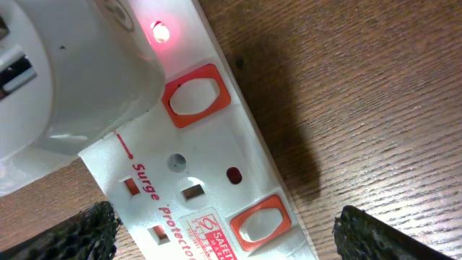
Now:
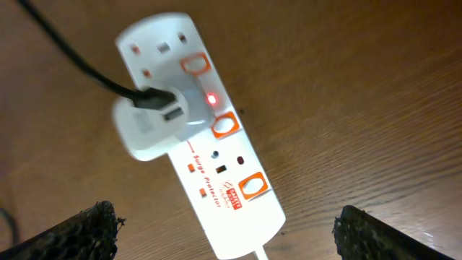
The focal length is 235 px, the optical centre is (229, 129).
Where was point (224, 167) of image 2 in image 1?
[199, 190]
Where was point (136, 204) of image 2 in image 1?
hidden
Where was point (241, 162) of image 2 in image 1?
[236, 179]
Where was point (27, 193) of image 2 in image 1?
out of view
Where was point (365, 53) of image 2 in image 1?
out of view
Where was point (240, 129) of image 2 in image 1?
[234, 105]
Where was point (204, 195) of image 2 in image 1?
[163, 237]
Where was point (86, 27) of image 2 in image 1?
out of view
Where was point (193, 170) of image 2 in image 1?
[135, 191]
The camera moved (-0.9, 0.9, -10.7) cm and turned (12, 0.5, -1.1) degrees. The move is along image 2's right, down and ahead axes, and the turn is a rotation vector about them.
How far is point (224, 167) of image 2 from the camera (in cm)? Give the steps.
In image 1: (199, 190)
Lens distortion: small
Without the rotation = (199, 190) rotated by (-12, -0.5, 1.1) degrees = (193, 246)
Disparity in y = 246 - 167 = 79 px
Pixels from centre = 246 - 129 = 117 px
Depth = (focal length * move down - pixels from centre * move ahead) / disparity = (235 * 0.9 - 117 * (-10.7)) / 79 = (211.5 - (-1251.9)) / 79 = 1463.4 / 79 = 18.5 cm
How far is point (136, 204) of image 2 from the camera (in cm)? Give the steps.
In image 1: hidden, so can't triangulate
Estimated depth ≈ 22.3 cm
